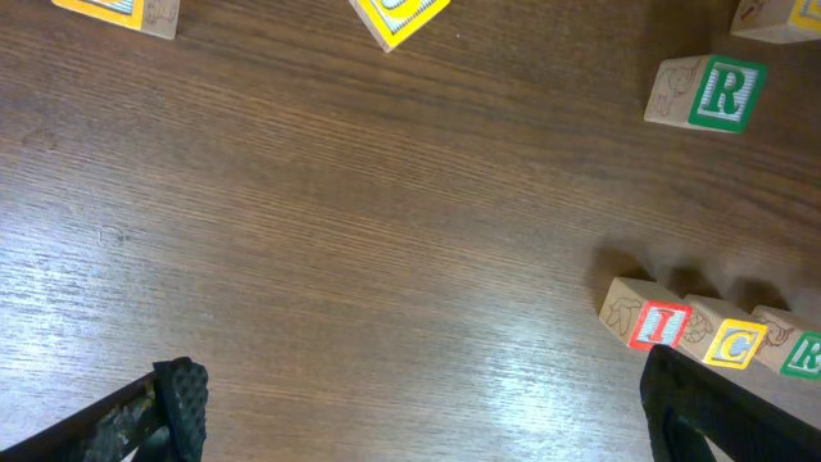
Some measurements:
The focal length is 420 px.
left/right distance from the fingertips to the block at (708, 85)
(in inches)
right by 5 in
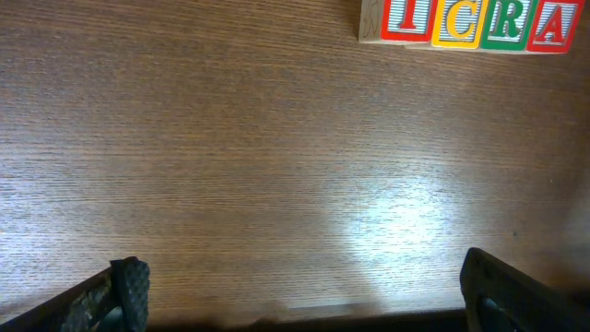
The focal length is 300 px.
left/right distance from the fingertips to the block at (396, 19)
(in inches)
right by 2 in
